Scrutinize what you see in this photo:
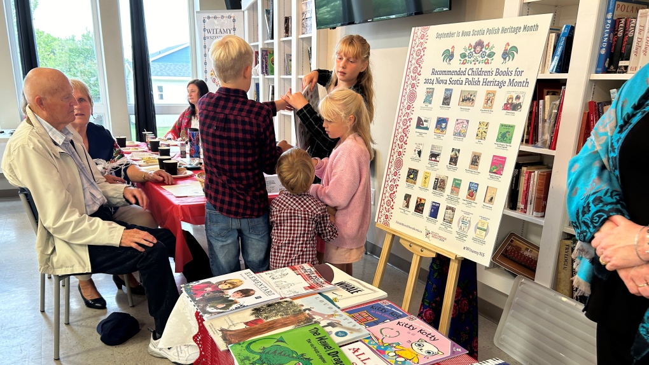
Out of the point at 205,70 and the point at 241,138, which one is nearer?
the point at 241,138

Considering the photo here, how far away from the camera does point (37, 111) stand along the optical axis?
190 cm

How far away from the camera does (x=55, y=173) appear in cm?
182

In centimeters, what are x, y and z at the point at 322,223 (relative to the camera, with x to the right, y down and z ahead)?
(-1, 20, 198)

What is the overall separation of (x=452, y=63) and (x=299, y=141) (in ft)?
3.19

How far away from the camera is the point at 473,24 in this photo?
164 centimetres

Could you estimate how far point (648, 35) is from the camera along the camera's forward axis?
5.40ft

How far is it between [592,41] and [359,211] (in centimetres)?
126

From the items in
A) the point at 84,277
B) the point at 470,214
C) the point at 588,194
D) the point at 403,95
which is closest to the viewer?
the point at 588,194

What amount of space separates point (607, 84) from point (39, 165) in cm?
252

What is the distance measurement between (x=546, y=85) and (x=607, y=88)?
0.30 metres

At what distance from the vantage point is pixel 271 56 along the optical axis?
16.1ft

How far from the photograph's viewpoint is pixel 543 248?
204cm

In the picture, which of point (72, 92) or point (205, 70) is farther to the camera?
point (205, 70)

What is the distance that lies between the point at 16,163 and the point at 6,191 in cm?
403

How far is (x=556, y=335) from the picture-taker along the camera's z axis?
1.74m

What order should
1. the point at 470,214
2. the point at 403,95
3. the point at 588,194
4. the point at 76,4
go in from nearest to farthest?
the point at 588,194 → the point at 470,214 → the point at 403,95 → the point at 76,4

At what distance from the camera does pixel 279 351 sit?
3.23 feet

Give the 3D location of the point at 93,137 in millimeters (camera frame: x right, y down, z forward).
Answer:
(-1517, -298, 2723)

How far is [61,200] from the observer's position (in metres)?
1.80

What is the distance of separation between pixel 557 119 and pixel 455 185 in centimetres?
77

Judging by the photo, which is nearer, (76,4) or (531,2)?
(531,2)

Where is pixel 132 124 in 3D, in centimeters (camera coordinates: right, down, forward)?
(-268, -81, 580)
